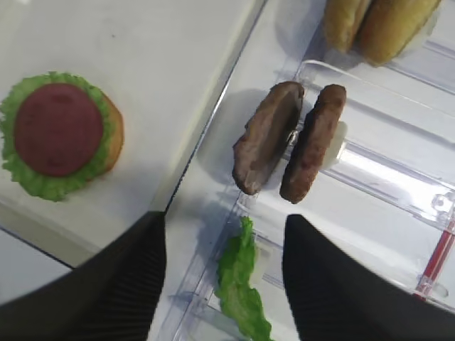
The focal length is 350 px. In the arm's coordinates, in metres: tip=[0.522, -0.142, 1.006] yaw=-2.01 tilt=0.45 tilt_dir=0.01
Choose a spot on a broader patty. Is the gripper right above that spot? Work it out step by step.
Broader patty: at (59, 120)
Where the gripper would land: (270, 192)
Error right in the picture ≈ -0.183 m
Error up in the picture ≈ 0.062 m
Picture right, in the arm's axes = (cos(yaw), sin(yaw)) = (cos(-2.01), sin(-2.01)) = (-0.425, -0.905)
Picture up, in the arm's axes = (-sin(yaw), cos(yaw)) = (0.905, -0.425)
Move = error right × picture right + error up × picture up = -0.183 × (-0.425, -0.905) + 0.062 × (0.905, -0.425) = (0.134, 0.139) m
Target = tip + move = (0.522, -0.142) + (0.134, 0.139) = (0.656, -0.003) m
Distance to move = √(0.134² + 0.139²) = 0.193 m
Lined up (within 0.02 m)? 0.193 ≥ 0.02, so no
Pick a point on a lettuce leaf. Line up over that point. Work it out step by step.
Lettuce leaf: at (38, 185)
Where the gripper would land: (270, 192)
Error right in the picture ≈ -0.206 m
Error up in the picture ≈ 0.005 m
Picture right, in the arm's axes = (cos(yaw), sin(yaw)) = (cos(-2.01), sin(-2.01)) = (-0.425, -0.905)
Picture up, in the arm's axes = (-sin(yaw), cos(yaw)) = (0.905, -0.425)
Move = error right × picture right + error up × picture up = -0.206 × (-0.425, -0.905) + 0.005 × (0.905, -0.425) = (0.092, 0.184) m
Target = tip + move = (0.522, -0.142) + (0.092, 0.184) = (0.614, 0.042) m
Distance to move = √(0.092² + 0.184²) = 0.206 m
Lined up to begin with (within 0.02 m)? 0.206 ≥ 0.02, so no
